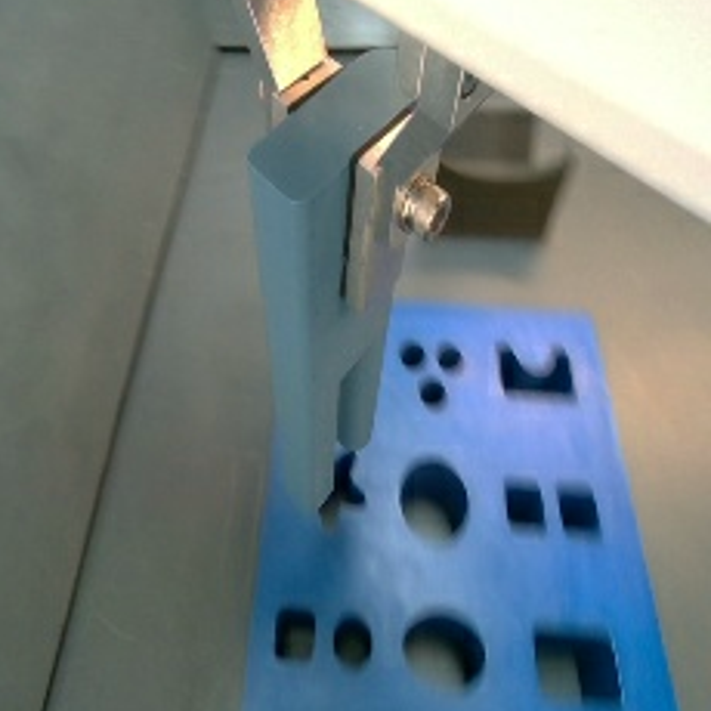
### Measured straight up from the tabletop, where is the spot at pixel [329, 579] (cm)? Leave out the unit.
4.9

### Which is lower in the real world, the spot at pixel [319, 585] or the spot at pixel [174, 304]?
spot at pixel [174, 304]

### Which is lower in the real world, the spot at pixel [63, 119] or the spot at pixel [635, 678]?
spot at pixel [635, 678]

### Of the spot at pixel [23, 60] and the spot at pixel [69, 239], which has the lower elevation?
spot at pixel [69, 239]

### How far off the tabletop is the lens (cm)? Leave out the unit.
34.5

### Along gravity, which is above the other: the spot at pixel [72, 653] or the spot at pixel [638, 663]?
spot at pixel [638, 663]

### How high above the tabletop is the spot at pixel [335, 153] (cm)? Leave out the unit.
26.5

